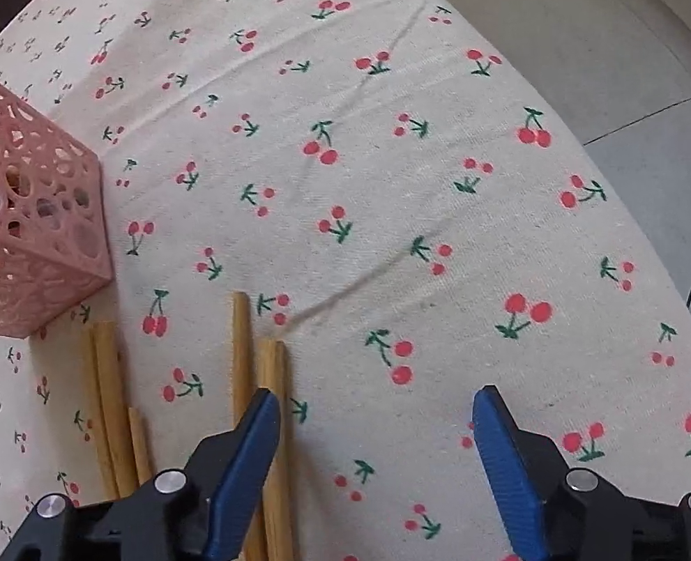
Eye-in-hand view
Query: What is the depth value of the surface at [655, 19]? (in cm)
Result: I'd say 40.7cm.
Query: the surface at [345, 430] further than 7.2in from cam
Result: no
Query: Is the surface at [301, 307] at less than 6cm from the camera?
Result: no
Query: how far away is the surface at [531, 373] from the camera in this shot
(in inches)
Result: I'd say 4.6in.
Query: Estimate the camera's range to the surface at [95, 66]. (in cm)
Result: 18.4cm.
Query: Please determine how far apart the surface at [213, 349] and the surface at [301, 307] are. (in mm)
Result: About 35mm.
